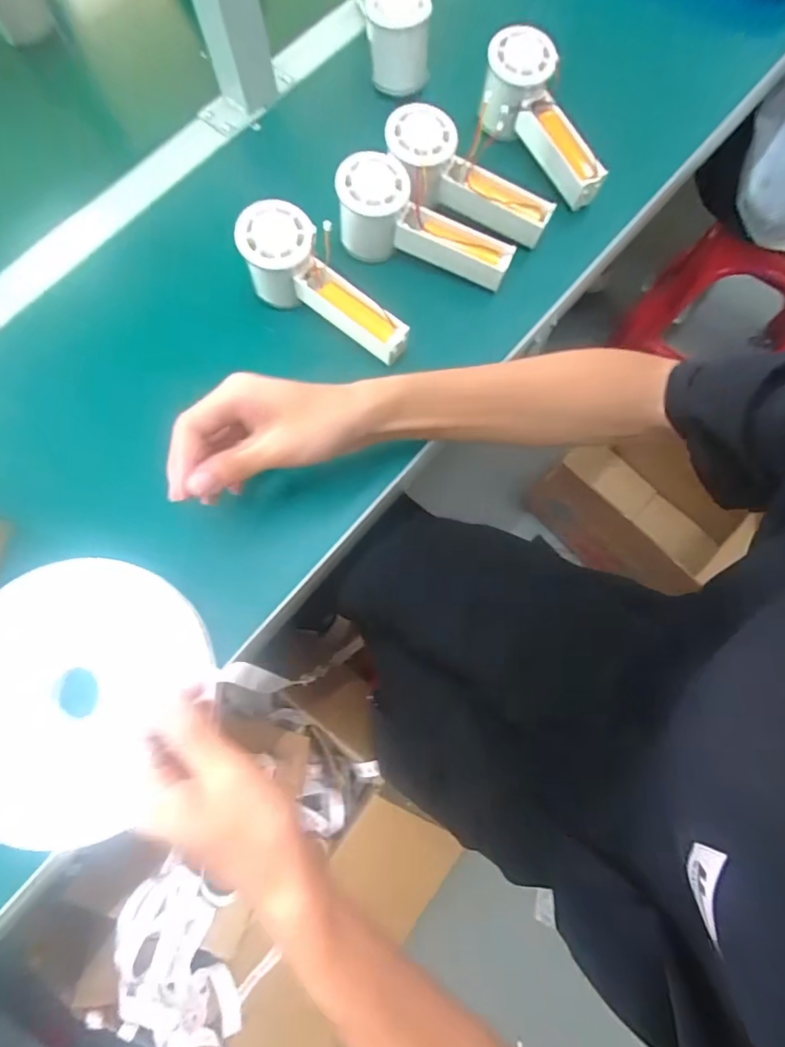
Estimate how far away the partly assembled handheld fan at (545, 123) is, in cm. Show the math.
Endpoints: (499, 30), (575, 212)
Physical span ≈ 17.6 cm
Span in the image = √((575 − 499)² + (212 − 30)²) = 197 px
Focal length ≈ 500 px
Depth = focal length × physical span / span in the image = 500 × 17.6 / 197 = 44.7 cm
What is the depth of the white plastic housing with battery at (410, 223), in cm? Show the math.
Endpoints: (335, 172), (496, 292)
Physical span ≈ 17.3 cm
Span in the image = √((496 − 335)² + (292 − 172)²) = 201 px
Depth = focal length × physical span / span in the image = 500 × 17.3 / 201 = 43.0 cm
